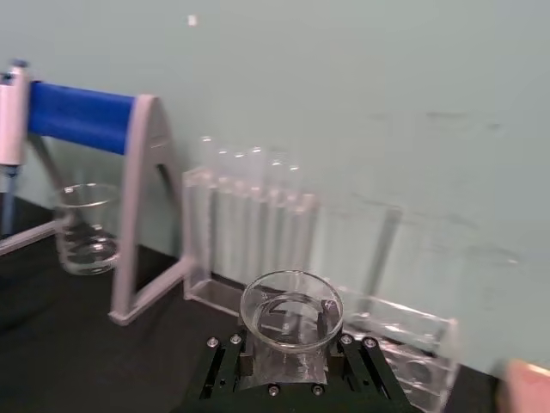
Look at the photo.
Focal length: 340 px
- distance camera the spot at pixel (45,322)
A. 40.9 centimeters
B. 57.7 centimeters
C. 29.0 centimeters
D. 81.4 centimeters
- A.
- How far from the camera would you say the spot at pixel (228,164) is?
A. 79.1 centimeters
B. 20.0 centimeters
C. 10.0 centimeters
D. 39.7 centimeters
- D.
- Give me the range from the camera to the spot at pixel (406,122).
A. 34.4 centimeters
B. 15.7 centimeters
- A.
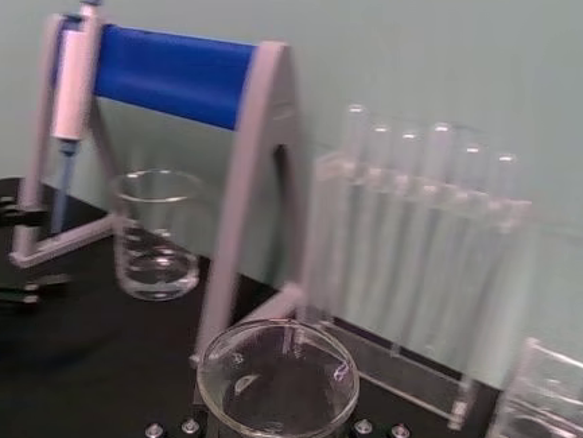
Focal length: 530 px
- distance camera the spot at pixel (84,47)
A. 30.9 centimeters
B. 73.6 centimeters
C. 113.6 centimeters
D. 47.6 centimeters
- D.
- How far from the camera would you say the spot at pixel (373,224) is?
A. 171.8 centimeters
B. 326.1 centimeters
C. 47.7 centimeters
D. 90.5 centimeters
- C.
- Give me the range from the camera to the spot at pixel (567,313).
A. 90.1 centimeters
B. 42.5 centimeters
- B.
